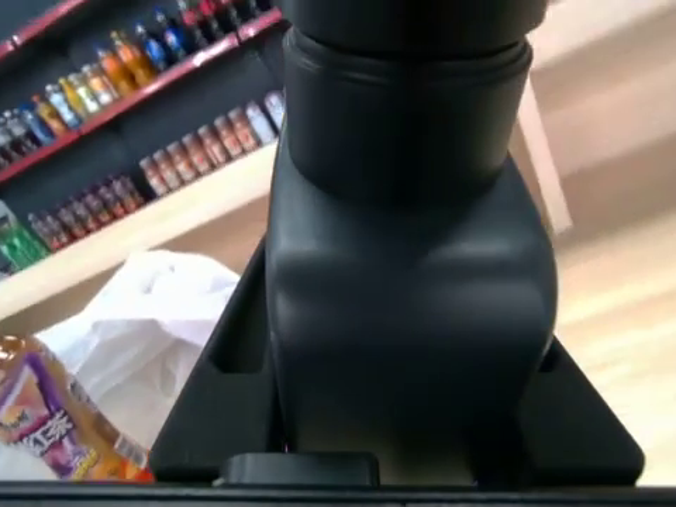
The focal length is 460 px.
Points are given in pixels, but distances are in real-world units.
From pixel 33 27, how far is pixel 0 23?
0.796 feet

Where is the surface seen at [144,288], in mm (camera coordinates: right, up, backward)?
(-163, -29, -385)

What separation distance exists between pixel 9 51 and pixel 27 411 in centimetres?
169.5

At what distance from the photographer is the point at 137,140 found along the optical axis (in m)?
1.893

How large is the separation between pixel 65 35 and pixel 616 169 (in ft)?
6.007

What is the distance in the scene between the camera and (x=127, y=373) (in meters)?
0.489

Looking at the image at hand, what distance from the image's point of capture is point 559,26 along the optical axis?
37.3cm

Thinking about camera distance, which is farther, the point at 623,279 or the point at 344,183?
the point at 623,279

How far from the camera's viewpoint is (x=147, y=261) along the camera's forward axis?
1.312ft

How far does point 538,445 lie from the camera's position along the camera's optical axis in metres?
0.069

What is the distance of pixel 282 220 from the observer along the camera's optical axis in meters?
0.064

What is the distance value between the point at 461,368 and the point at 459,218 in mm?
20

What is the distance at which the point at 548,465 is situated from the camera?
67mm

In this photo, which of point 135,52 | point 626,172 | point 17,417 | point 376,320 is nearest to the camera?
point 376,320

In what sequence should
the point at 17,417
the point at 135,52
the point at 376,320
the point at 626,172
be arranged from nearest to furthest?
the point at 376,320, the point at 17,417, the point at 626,172, the point at 135,52

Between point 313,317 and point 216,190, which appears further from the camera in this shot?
point 216,190

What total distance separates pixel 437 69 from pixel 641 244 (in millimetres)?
397

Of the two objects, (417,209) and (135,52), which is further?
(135,52)

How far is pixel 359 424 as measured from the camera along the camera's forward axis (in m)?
0.070

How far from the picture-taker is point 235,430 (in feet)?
0.230

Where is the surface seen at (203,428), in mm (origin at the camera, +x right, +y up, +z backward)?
(-20, -27, -70)

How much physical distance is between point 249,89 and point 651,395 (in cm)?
181.2

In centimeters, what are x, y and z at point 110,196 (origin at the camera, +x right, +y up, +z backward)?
(-91.2, 23.0, -183.3)
